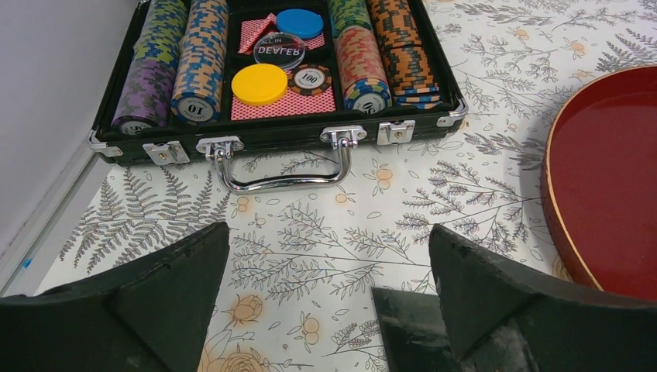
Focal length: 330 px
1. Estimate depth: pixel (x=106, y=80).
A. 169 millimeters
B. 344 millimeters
B
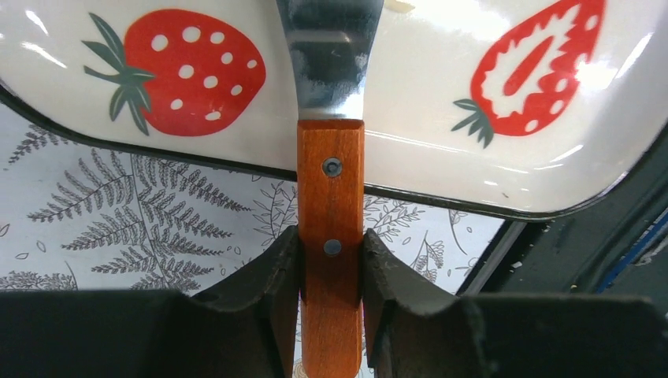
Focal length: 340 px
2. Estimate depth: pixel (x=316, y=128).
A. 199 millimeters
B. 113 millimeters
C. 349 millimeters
B
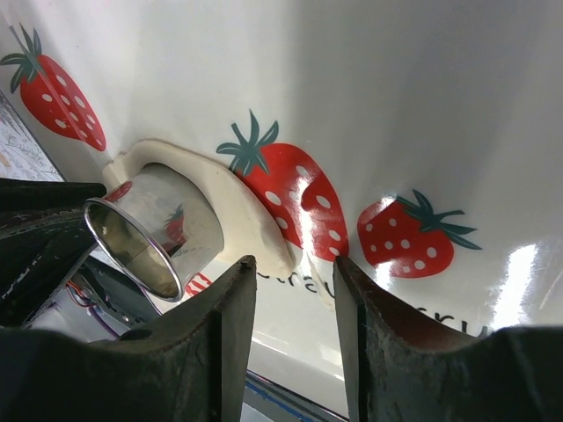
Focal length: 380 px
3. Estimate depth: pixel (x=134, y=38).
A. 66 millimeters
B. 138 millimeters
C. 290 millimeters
B
